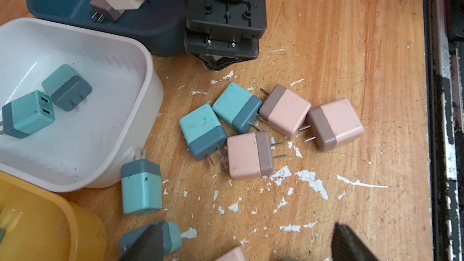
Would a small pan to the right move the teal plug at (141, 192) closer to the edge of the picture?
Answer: yes
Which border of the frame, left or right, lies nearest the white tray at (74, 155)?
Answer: left
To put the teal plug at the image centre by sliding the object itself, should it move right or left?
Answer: right
